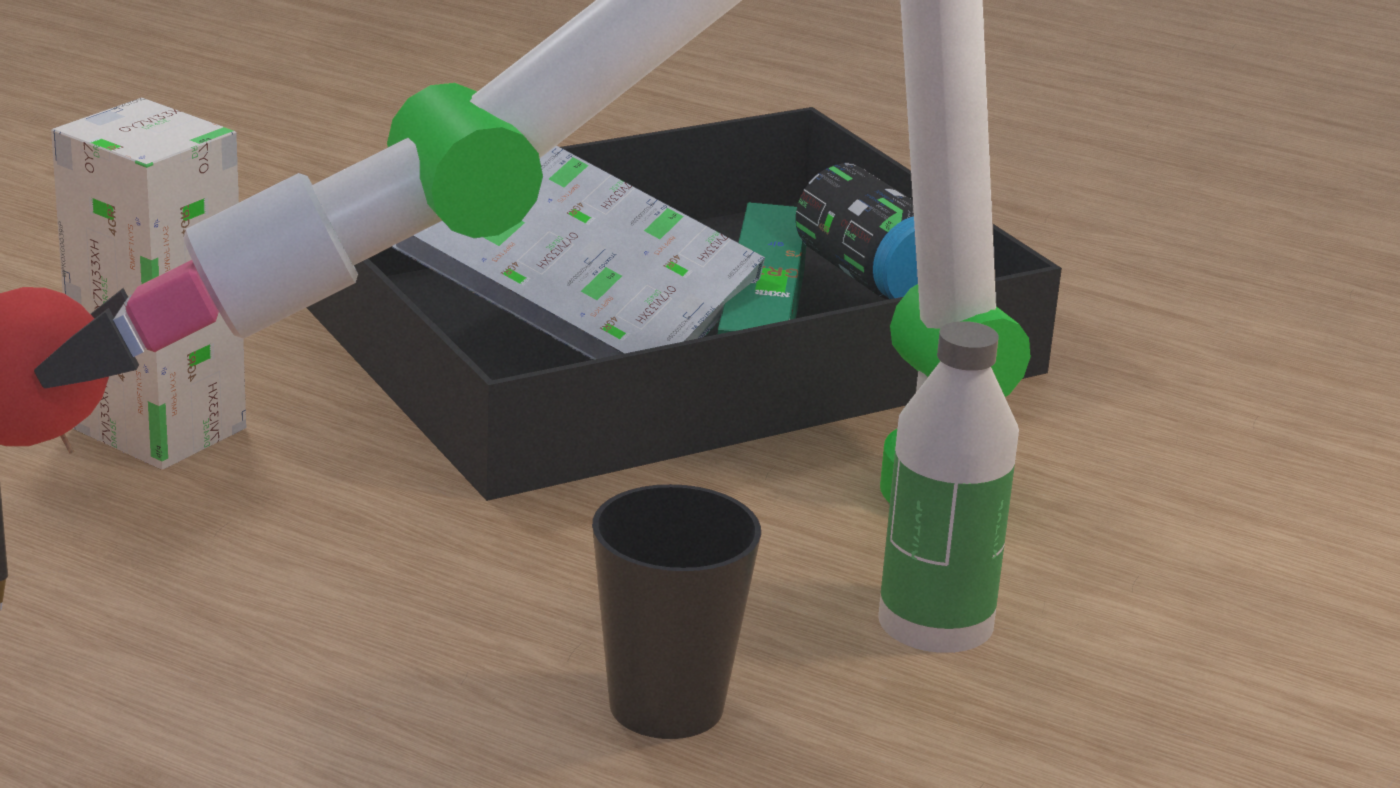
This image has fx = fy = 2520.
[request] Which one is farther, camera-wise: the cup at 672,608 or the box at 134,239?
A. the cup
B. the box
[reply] B.
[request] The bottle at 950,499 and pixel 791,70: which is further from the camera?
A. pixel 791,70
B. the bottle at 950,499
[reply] A.
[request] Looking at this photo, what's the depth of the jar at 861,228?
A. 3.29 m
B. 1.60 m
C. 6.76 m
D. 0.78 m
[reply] B.
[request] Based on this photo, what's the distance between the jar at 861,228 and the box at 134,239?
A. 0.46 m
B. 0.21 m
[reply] A.
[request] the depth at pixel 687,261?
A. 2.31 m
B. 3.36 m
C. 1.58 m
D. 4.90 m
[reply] C.
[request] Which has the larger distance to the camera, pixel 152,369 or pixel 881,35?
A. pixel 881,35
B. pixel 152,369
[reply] A.
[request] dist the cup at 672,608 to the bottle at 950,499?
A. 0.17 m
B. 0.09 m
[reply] A.
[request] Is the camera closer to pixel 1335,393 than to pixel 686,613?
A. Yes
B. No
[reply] B.
